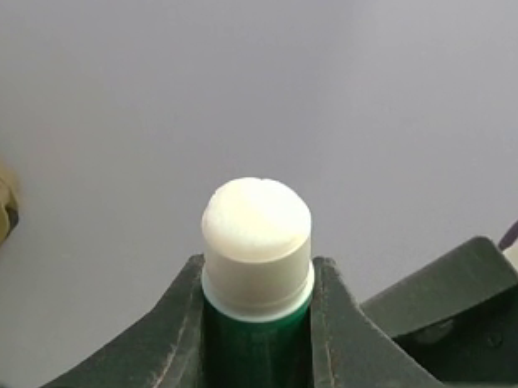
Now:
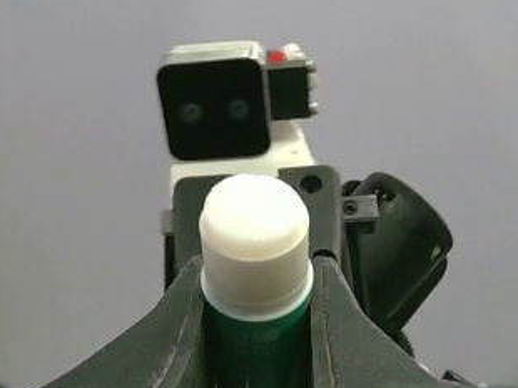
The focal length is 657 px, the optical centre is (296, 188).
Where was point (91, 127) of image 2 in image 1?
[217, 129]
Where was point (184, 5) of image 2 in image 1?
[343, 41]
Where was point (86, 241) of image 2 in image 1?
[178, 236]
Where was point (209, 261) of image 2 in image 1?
moved
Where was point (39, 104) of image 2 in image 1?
[176, 93]
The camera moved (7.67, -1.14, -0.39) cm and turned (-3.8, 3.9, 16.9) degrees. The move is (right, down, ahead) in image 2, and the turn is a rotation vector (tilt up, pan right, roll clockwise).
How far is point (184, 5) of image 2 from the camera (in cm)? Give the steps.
Match in image 1: (343, 41)
Lens distortion: small
With the camera's turn undone = (343, 41) rotated by (3.8, -3.9, -16.9) degrees = (247, -6)
Parallax in x = 247 - 184 = 63 px
Pixels from centre = 247 - 296 = -49 px
Depth = (focal length * move right - pixels from centre * move ahead) / parallax = (657 * 7.67 - (-49) * (-0.39)) / 63 = (5039.19 - 19.11) / 63 = 5020.08 / 63 = 79.7 cm
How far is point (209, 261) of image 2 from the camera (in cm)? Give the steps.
Match in image 1: it moved, so can't triangulate
Estimated depth: about 10.8 cm
